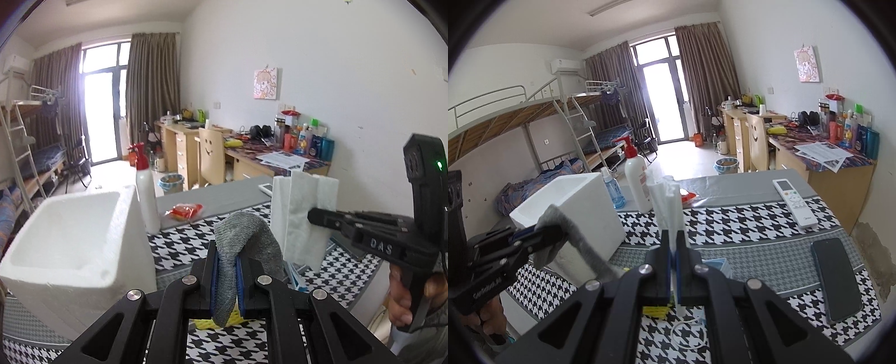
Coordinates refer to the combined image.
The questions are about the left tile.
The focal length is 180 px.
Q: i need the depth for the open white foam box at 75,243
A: 19.4 centimetres.
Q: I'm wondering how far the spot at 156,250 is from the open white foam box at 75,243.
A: About 17.2 centimetres apart.
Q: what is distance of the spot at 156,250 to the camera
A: 33.2 centimetres from the camera.
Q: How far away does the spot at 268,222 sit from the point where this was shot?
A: Maybe 43.4 centimetres.
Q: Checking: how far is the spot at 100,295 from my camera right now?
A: Close to 9.0 centimetres.
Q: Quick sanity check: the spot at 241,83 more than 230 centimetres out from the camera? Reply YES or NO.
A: NO.
